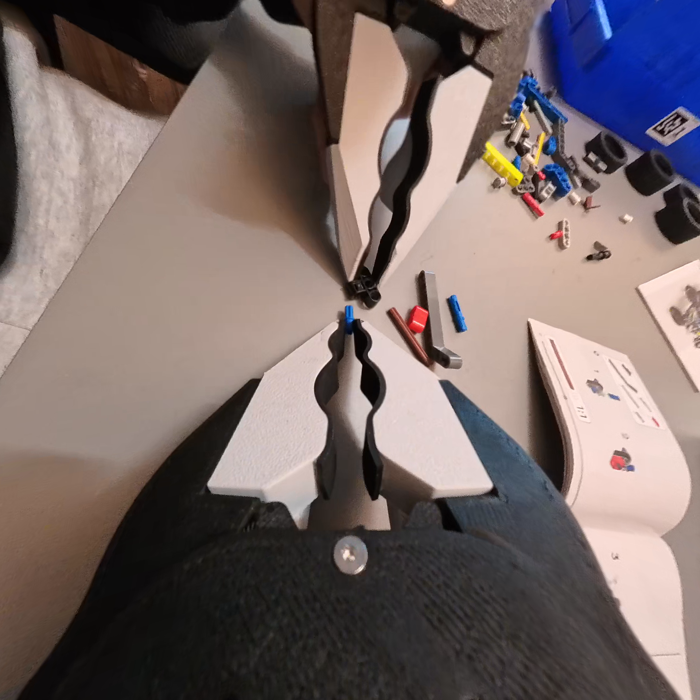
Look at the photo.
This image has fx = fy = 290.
### Tell me how far into the scene the spot at [504, 242] sits, measured from the camera. Use inches. Format: JSON
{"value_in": 8.9}

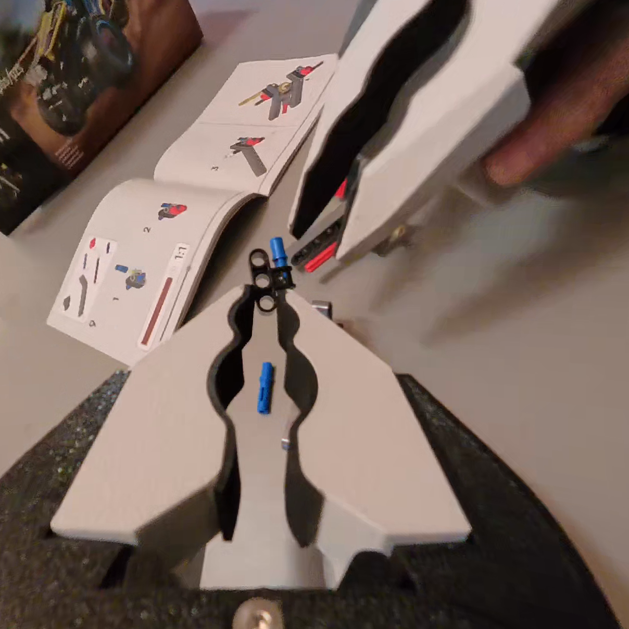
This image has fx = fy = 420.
### Tell me how far into the scene the spot at [398, 176] sits, measured from the camera. Use inches. Format: JSON
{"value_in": 5.1}

